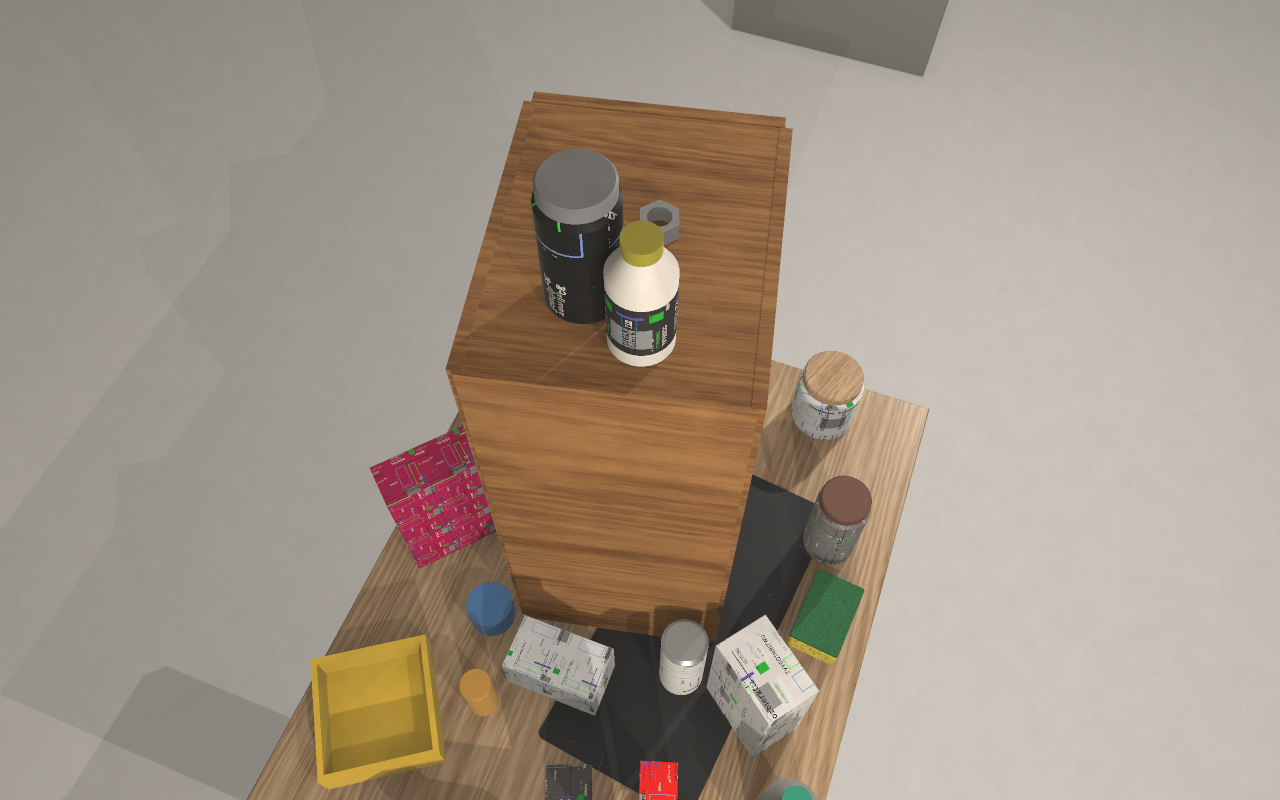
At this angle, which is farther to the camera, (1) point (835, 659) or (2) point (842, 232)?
(2) point (842, 232)

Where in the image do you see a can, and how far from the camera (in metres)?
(683,656), 1.090 metres

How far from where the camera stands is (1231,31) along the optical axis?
301.2cm

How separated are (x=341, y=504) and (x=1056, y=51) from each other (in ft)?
7.950

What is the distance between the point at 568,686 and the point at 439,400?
1.314m

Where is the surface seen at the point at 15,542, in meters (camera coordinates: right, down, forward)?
(-1.363, 0.311, 2.160)

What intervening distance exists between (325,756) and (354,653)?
11.8 centimetres

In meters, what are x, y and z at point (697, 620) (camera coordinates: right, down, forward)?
(0.068, 0.259, 1.164)

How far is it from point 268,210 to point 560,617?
1.845m

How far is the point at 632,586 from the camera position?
43.18 inches

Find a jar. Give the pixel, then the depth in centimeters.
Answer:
(837, 519), 117.0 centimeters

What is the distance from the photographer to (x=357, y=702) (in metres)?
1.195

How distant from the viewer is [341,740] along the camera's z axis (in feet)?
3.846

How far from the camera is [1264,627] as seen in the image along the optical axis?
6.778ft

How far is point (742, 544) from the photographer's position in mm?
1300

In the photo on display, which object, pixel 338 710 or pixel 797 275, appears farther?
pixel 797 275

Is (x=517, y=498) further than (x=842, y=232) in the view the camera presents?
No

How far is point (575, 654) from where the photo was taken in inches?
45.40

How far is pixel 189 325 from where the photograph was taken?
2454 mm
